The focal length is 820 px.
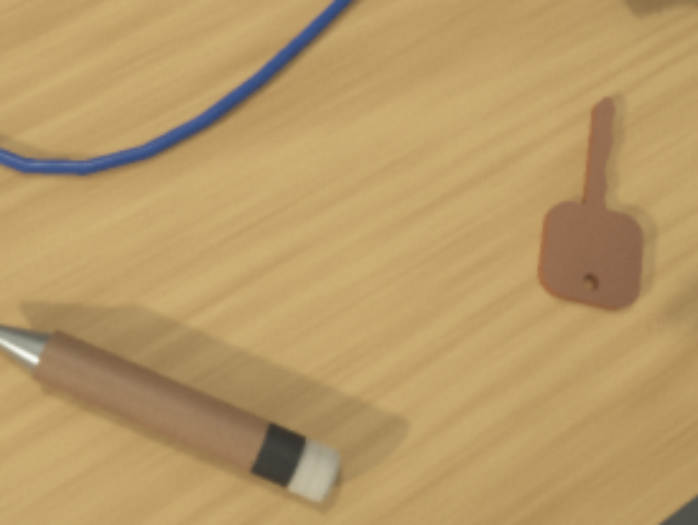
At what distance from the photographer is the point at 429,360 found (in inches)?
7.72

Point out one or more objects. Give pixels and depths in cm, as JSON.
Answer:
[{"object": "key", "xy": [592, 235], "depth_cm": 20.8}, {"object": "marker", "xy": [169, 409], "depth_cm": 17.0}]

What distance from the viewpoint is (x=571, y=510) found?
194mm

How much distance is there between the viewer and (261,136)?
20.2 centimetres

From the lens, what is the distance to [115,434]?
178 millimetres
